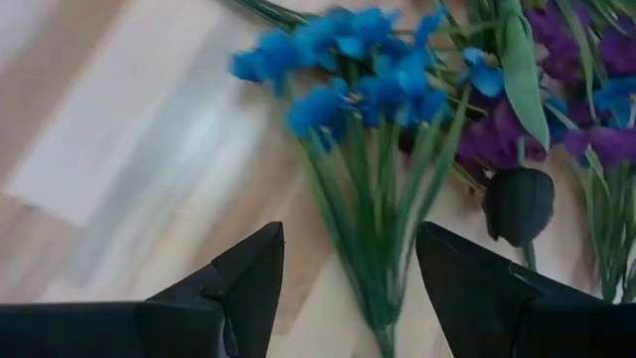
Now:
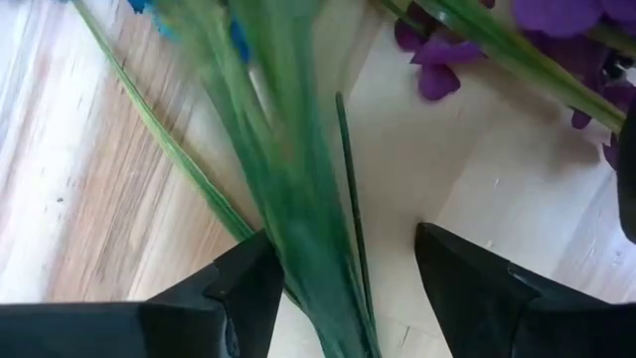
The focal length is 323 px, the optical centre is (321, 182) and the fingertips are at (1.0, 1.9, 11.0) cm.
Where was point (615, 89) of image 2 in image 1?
[482, 179]
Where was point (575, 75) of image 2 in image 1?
[468, 172]
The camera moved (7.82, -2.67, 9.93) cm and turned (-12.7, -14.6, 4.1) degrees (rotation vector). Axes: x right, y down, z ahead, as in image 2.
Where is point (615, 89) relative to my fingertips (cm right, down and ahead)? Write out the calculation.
In image 1: (482, 179)
Lens distortion: small
Without the rotation = (482, 179) rotated by (12.7, 14.6, -4.1) degrees = (608, 80)
Shift in y = 80 − 89 = -9 px, too small to triangulate
Estimated depth ≈ 9.3 cm
Right of the camera = (x − centre x) × depth / focal length = (615 − 321) × 9.3 / 323 = 8.5 cm
Down from the camera = (y − centre y) × depth / focal length = (89 − 182) × 9.3 / 323 = -2.7 cm
From the fingertips = (right, down, depth) − fingertips = (8.5, -2.7, 9.3) − (1.0, 1.9, 11.0) = (7.5, -4.6, -1.7) cm
If I closed now, would that point be between the fingertips? no
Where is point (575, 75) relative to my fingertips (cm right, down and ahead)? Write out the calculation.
In image 1: (468, 172)
Lens distortion: small, but the point shifts too little to triangulate reliably
Estimated depth ≈ 9.3 cm
Right of the camera = (x − centre x) × depth / focal length = (575 − 321) × 9.3 / 323 = 7.3 cm
Down from the camera = (y − centre y) × depth / focal length = (75 − 182) × 9.3 / 323 = -3.1 cm
From the fingertips = (right, down, depth) − fingertips = (7.3, -3.1, 9.3) − (1.0, 1.9, 11.0) = (6.3, -5.0, -1.7) cm
If I closed now, would that point be between the fingertips? no
